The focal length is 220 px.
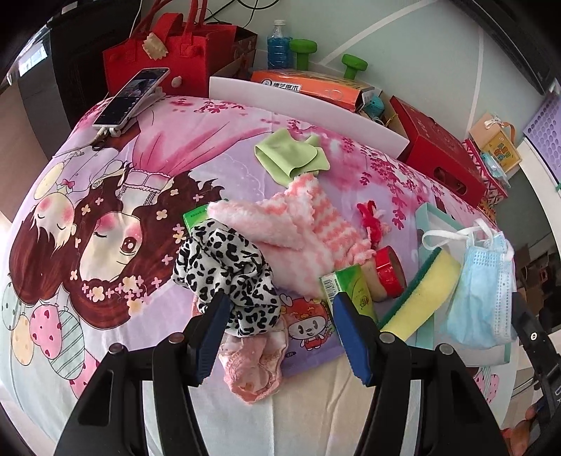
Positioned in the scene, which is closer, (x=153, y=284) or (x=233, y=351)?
(x=233, y=351)

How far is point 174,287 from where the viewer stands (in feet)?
0.554

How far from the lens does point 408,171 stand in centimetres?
34.0

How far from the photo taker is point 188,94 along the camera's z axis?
0.332 m

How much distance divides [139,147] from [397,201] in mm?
381

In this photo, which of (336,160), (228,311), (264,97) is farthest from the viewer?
(264,97)

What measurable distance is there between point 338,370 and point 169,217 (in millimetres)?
219

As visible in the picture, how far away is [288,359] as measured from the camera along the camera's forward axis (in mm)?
150

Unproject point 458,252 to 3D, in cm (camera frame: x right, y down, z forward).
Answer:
(30.7, 1.8, 27.6)

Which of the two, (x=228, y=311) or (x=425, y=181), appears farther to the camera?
(x=425, y=181)

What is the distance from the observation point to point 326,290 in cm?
16.9

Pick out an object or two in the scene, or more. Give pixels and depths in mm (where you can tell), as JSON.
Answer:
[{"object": "green cloth", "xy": [290, 157], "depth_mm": 242}, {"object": "yellow sponge", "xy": [426, 295]}, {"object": "red tape roll", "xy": [387, 270], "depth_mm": 191}, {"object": "green carton", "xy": [354, 284], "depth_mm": 169}, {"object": "pink-and-white fluffy towel", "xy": [302, 225], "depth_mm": 207}, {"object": "pink crumpled cloth", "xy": [256, 364], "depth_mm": 131}]

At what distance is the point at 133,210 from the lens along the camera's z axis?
0.190 meters

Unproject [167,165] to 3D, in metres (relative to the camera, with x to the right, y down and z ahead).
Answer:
(-0.137, -0.092, 0.225)

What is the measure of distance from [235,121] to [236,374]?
0.320m

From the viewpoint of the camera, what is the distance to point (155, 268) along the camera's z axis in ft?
0.563

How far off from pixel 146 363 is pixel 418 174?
1.544 ft

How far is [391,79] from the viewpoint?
0.441 metres
